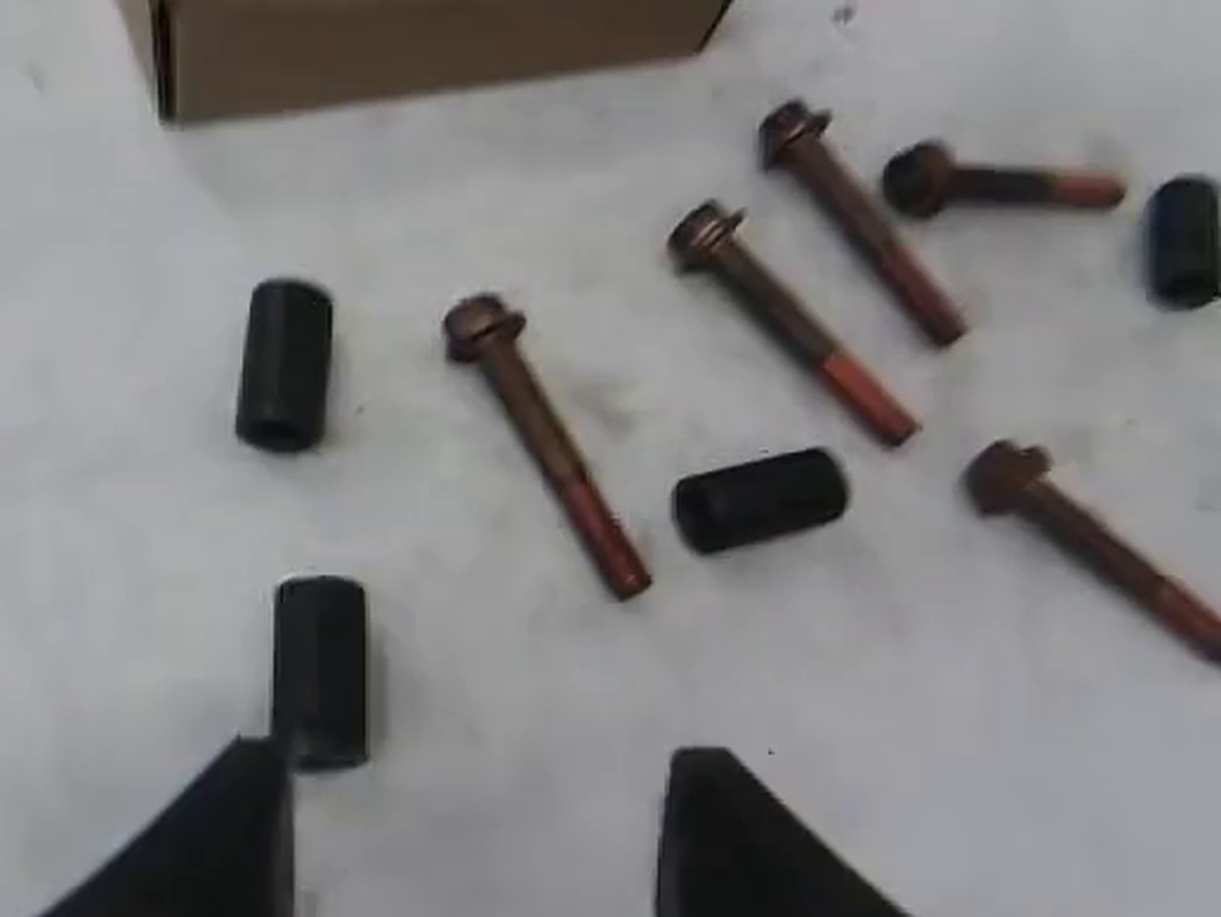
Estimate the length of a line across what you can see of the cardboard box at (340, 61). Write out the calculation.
Actual size ≈ 12.7 cm
Edges: (142, 61), (630, 61)
Size in the image = 630 − 142 = 488 px
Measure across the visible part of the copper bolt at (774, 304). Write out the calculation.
Actual size ≈ 7.3 cm
Edges: (687, 217), (907, 437)
Size in the image = √((907 − 687)² + (437 − 217)²) = 311 px
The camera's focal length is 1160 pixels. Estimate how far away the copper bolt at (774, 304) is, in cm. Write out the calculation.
Distance from the camera = focal length × actual size ÷ size in the image = 1160 × 7.3 ÷ 311 = 27.2 cm
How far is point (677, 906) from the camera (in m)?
0.114
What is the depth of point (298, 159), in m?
0.277
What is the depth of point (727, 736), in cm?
23.8
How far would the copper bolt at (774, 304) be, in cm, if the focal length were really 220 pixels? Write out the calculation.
Distance from the camera = focal length × actual size ÷ size in the image = 220 × 7.3 ÷ 311 = 5.2 cm
